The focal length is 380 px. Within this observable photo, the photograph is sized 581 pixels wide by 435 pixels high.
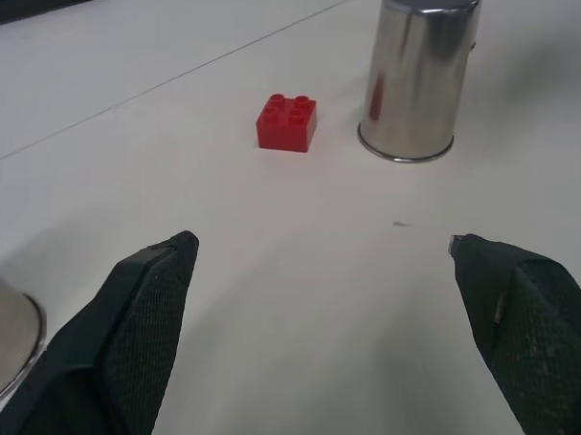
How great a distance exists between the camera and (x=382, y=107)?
0.21 metres

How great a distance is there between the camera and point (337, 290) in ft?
0.50

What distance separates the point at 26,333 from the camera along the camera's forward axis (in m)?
0.14

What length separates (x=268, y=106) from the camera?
222 millimetres

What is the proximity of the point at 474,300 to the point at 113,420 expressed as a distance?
77mm

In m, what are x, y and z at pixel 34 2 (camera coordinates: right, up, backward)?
(-0.288, 0.243, -0.418)

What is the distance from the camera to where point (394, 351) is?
0.429ft

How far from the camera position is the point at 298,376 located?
0.418 feet

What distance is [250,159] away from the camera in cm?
21.9

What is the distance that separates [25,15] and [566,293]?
553 mm

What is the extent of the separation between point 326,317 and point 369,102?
0.14 metres

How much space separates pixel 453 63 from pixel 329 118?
0.08m

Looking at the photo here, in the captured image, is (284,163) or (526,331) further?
(284,163)

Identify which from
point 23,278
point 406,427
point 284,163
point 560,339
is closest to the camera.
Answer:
point 560,339

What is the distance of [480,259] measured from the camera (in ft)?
0.28

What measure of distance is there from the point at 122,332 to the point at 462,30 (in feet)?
0.65

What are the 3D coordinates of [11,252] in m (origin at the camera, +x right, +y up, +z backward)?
(-0.131, -0.017, -0.176)

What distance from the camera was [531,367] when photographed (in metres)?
0.07

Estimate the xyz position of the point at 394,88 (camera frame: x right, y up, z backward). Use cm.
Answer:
(5.7, 7.1, -20.4)

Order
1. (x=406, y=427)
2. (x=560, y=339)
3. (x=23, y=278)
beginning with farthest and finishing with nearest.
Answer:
(x=23, y=278) → (x=406, y=427) → (x=560, y=339)

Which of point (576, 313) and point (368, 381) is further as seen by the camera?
point (368, 381)

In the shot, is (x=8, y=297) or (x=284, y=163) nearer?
(x=8, y=297)

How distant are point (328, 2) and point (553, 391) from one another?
0.42 meters
